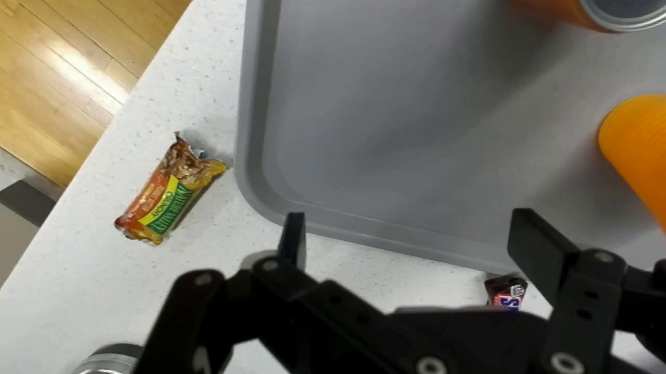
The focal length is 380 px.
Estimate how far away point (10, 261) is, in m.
1.26
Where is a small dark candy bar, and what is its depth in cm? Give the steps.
Position in the image: (505, 292)
Edge pixels: (485, 287), (525, 292)
Span in pixels = √((525 - 485)² + (292 - 287)²) = 40 px
Actual span ≈ 3.4 cm
Depth = focal length · actual span / span in pixels = 380 · 3.4 / 40 = 32.3 cm
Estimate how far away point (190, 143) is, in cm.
32.7
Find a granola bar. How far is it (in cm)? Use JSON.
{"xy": [164, 194], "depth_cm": 32.2}
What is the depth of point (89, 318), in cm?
45.4
